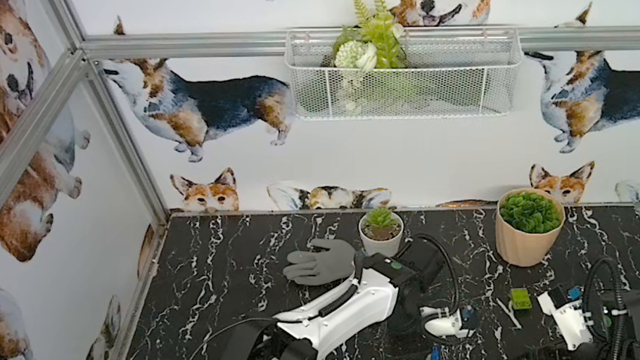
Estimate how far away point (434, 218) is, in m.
1.242
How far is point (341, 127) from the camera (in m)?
1.124
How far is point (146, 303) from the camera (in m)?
1.087
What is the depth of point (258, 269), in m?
1.137
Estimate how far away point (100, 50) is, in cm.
93.8
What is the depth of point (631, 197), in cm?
128.5
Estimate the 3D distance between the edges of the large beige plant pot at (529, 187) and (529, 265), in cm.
16.4
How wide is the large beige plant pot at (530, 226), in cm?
13.6
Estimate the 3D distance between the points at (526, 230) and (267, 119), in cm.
58.5
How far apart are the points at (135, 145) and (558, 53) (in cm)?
87.8
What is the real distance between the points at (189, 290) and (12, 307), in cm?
36.2
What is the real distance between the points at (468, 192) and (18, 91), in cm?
90.5
